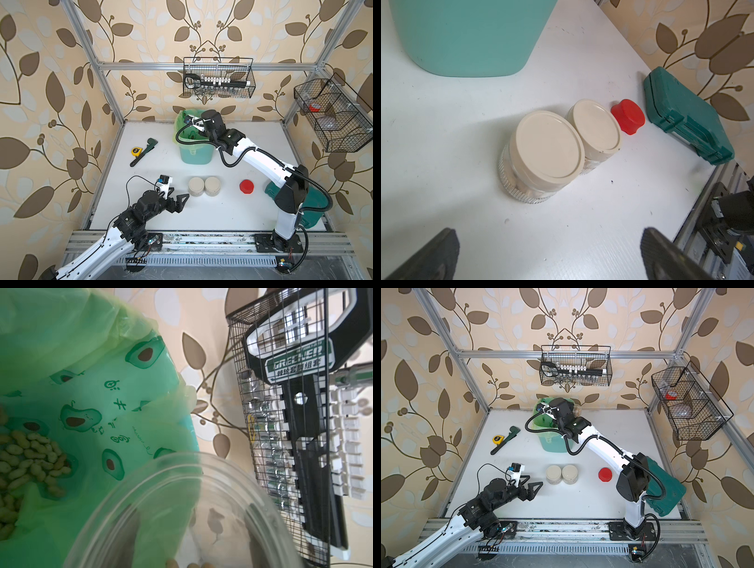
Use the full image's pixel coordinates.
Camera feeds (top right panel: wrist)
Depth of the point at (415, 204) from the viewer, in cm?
16.4 centimetres
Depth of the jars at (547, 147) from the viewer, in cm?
18.8 centimetres
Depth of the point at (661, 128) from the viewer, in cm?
49.7 centimetres
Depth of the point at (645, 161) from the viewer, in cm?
39.3 centimetres
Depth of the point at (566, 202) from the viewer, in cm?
25.1 centimetres
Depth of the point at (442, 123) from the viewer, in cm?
21.0 centimetres
